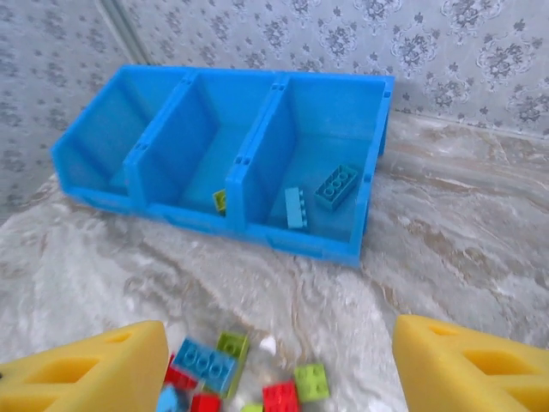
distance gripper fingertips→the red lego @ <176, 378>? Tell me briefly.
Answer: The distance separating the red lego @ <176, 378> from the fingertips is 332 mm.
